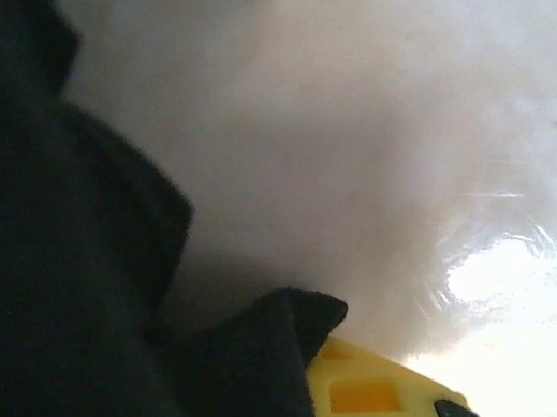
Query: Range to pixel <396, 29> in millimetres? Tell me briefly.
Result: Looks like 79 mm.
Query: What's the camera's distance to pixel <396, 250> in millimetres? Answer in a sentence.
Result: It's roughly 90 mm from the lens.
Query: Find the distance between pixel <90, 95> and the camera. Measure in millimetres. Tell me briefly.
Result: Somewhere near 88 mm.
